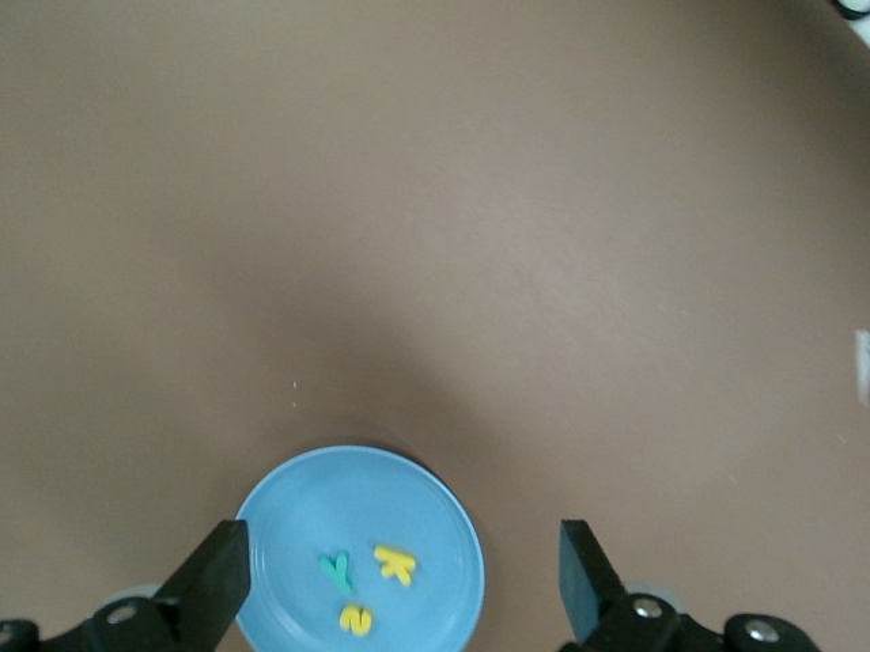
fingertips—the blue plate at pixel (326, 504) distance? Measure in millimeters.
269 millimeters from the fingertips.
